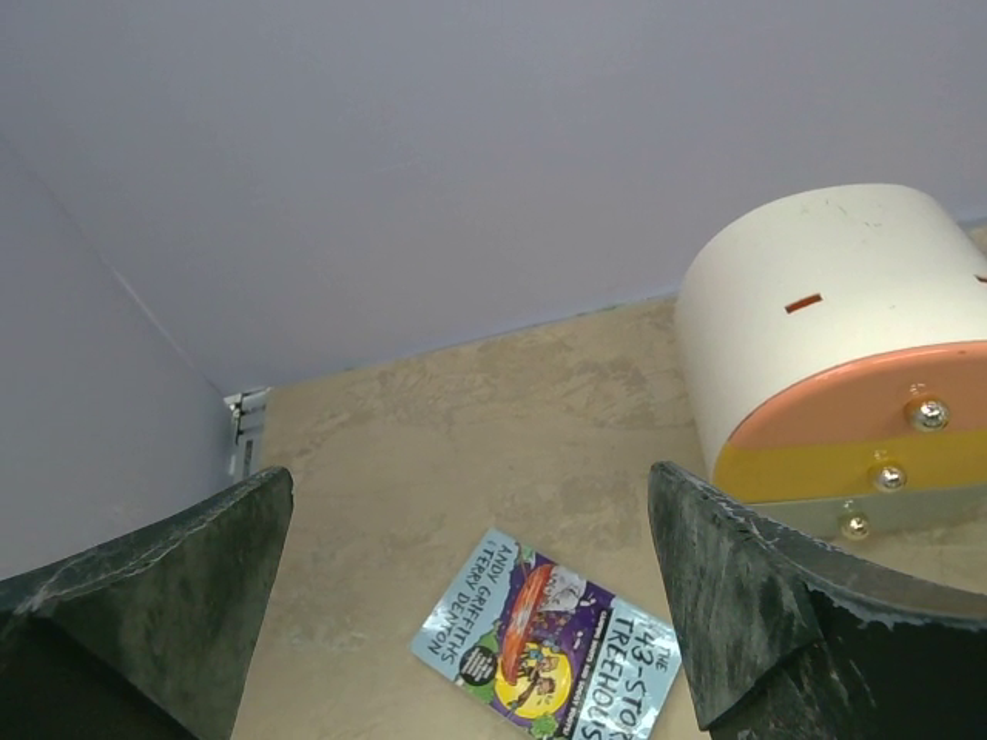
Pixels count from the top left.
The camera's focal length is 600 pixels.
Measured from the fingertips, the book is 0.397 meters away.
